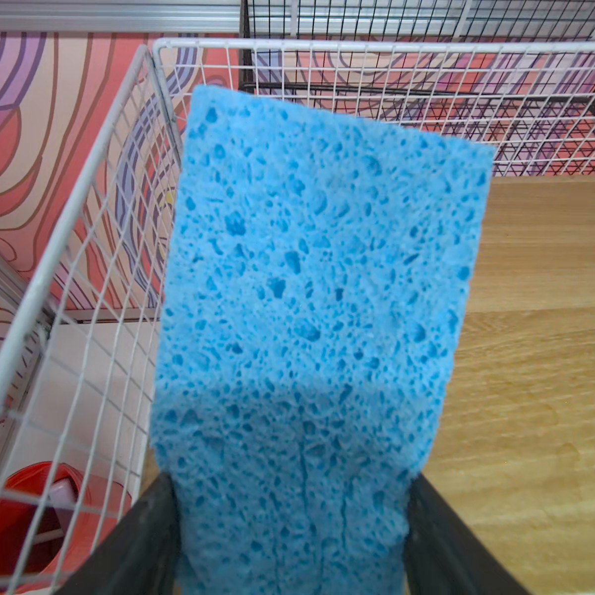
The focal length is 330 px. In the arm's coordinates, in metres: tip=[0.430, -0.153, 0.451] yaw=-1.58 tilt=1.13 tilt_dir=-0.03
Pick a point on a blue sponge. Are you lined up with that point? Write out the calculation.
Blue sponge: pixel (314, 288)
Spot straight below the gripper: (283, 499)
Offset right in the picture ≈ 0.005 m
Offset up in the picture ≈ 0.027 m
Picture right, in the arm's axes = (cos(yaw), sin(yaw)) = (cos(-1.58), sin(-1.58)) = (-0.009, -1.000)
Picture up, in the arm's axes = (-sin(yaw), cos(yaw)) = (1.000, -0.009)
Move = offset right · picture right + offset up · picture up = 0.005 · (-0.009, -1.000) + 0.027 · (1.000, -0.009) = (0.027, -0.005) m
Goal = tip + move = (0.430, -0.153) + (0.027, -0.005) = (0.457, -0.158) m
Length of the move = √(0.027² + (-0.005)²) = 0.027 m
Lined up (within 0.02 m)? 0.027 ≥ 0.02, so no
